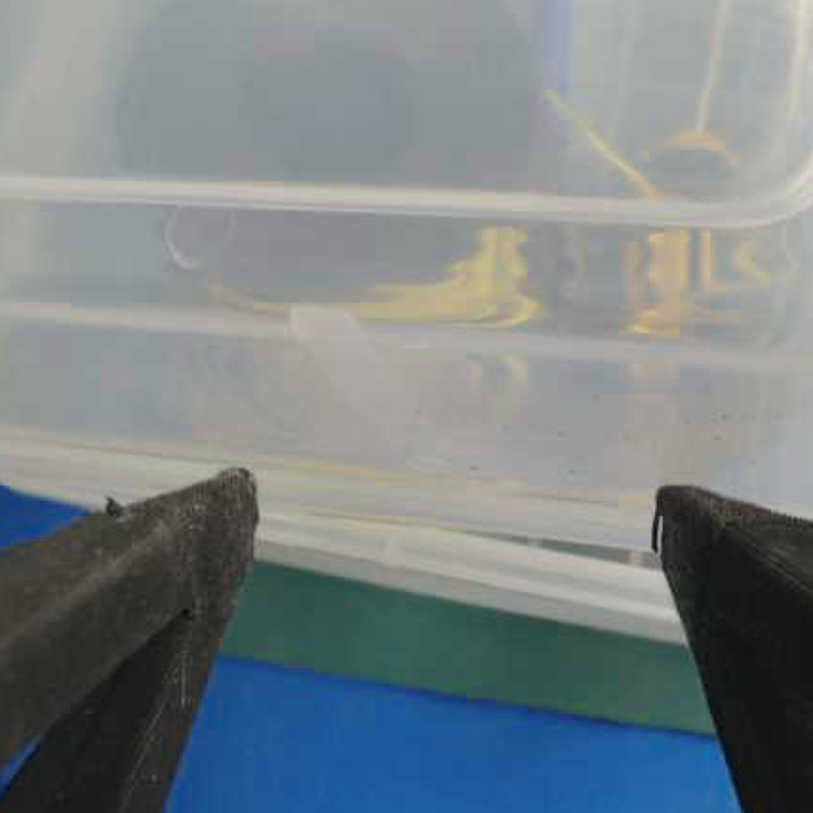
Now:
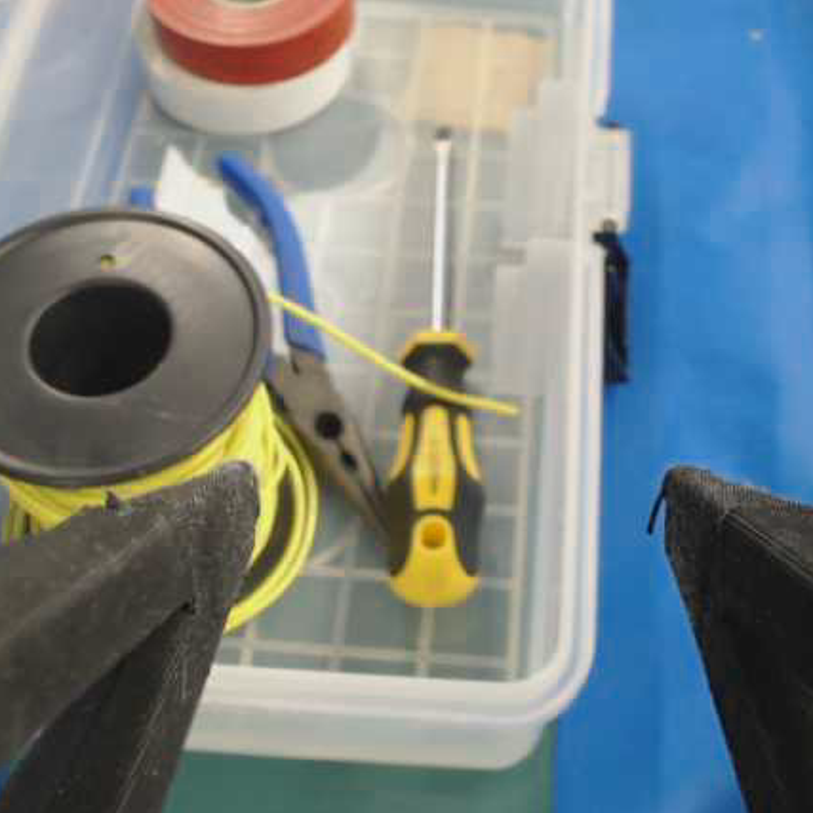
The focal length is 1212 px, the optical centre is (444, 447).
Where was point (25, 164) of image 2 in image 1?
out of view
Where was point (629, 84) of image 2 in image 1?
out of view
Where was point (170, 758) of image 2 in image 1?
on the gripper
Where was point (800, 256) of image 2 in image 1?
out of view
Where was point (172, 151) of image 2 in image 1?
out of view
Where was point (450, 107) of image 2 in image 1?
out of view
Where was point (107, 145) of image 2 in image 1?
out of view
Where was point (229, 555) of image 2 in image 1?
on the gripper
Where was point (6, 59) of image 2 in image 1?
out of view
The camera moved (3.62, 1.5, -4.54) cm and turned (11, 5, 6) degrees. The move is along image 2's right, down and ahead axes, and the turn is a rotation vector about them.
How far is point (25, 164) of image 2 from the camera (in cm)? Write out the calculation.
In image 1: out of view, so can't triangulate
Depth ≈ 37.9 cm
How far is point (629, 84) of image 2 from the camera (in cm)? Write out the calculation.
In image 1: out of view, so can't triangulate
Depth ≈ 47.1 cm
